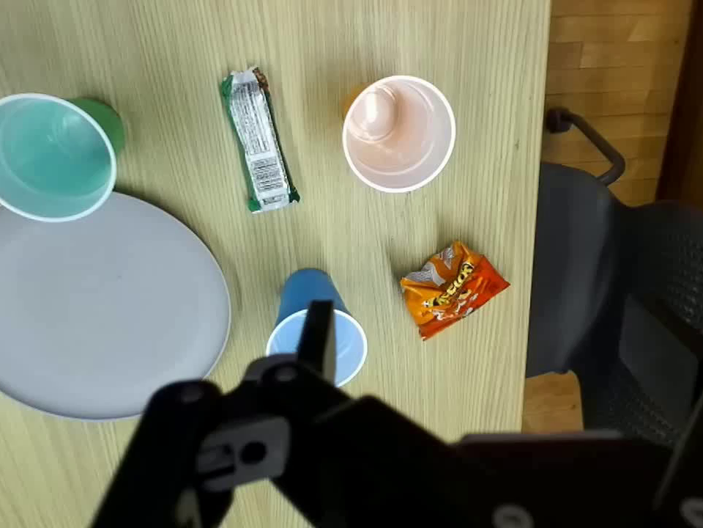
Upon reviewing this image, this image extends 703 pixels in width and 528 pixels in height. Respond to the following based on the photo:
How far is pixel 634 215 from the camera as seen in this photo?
900mm

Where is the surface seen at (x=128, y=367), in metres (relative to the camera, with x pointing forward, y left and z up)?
(0.607, 0.246, -0.115)

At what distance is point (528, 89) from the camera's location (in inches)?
21.57

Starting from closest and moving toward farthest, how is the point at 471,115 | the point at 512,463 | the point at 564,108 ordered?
the point at 512,463
the point at 471,115
the point at 564,108

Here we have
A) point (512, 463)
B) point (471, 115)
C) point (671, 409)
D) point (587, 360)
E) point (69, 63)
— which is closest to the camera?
point (512, 463)

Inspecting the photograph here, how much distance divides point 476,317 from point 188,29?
44.3 cm

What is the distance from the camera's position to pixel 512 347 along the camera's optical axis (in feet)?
2.272

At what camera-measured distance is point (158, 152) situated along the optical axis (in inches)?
20.69

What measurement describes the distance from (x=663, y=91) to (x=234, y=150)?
1.254m

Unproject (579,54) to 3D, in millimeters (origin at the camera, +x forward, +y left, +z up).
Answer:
(1272, -551, 505)

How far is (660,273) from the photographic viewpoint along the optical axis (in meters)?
0.834

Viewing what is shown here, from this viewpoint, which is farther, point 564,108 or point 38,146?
point 564,108

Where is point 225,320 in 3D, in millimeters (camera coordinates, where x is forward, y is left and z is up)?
(601, 138, -62)

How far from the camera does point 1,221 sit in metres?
0.524

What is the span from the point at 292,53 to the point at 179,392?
1.492 feet

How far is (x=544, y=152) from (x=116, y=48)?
113.1 centimetres

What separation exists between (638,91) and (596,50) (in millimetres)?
168

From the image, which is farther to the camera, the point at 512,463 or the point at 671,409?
the point at 671,409

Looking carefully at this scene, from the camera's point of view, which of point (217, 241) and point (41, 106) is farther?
point (217, 241)

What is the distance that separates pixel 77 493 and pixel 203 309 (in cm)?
29.9

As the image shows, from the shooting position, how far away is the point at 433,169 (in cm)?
44.7

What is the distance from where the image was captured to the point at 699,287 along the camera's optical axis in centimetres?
74.9

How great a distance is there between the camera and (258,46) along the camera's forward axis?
1.637ft
